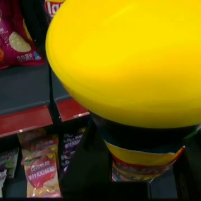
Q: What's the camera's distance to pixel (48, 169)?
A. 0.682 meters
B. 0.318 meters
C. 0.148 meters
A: A
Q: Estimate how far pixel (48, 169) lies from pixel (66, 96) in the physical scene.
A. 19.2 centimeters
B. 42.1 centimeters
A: B
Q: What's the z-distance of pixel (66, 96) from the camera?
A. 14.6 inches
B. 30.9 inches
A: A
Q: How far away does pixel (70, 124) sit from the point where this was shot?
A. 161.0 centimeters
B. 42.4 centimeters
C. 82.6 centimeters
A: C
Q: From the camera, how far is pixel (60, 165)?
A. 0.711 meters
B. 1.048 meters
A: A
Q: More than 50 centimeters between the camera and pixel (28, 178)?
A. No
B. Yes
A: B
